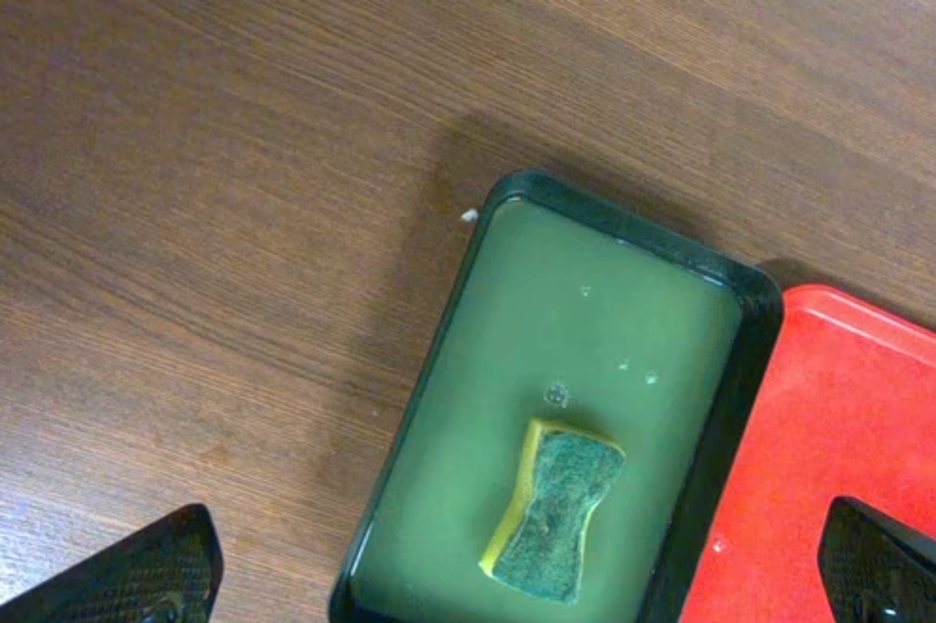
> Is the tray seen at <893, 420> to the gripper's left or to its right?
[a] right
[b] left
a
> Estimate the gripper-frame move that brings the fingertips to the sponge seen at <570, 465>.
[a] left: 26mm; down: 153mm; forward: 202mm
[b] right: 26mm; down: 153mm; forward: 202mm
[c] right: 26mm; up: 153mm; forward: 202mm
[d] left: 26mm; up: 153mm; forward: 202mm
b
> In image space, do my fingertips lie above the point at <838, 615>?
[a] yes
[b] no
a
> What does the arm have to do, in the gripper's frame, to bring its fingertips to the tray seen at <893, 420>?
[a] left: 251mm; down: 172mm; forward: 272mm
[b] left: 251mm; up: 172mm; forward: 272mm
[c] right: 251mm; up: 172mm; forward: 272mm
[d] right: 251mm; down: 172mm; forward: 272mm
d
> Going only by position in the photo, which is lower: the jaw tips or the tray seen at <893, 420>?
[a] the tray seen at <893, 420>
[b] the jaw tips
b
